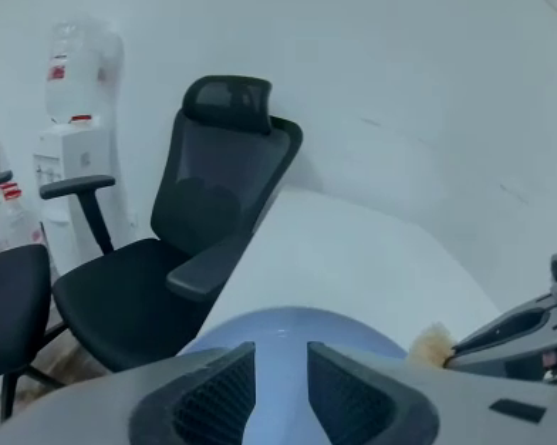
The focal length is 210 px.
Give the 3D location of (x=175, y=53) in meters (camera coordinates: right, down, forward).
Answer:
(-0.416, -0.702, 0.718)

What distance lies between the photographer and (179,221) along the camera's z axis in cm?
76.7

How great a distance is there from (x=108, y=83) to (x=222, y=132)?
691mm

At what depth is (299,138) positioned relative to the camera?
25.96 inches

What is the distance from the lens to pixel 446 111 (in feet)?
2.216

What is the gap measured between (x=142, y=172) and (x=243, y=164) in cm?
58.5

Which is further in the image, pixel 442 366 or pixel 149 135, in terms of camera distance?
pixel 149 135

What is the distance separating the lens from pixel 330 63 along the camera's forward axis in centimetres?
68.4

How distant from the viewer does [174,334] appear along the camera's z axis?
1.543 ft

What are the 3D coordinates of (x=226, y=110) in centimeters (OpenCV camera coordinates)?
(-17.0, -37.4, 66.6)

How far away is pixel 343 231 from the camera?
0.520 metres

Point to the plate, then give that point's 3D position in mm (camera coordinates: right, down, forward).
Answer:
(294,326), at (17, 108, 208)

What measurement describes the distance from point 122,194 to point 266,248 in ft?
3.371

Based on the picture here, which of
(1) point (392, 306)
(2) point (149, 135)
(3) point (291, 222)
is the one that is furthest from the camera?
(2) point (149, 135)

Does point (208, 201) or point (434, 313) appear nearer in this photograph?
point (434, 313)

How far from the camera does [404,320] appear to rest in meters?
0.272

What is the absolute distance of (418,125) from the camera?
718 millimetres

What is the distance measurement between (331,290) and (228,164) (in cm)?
57.4
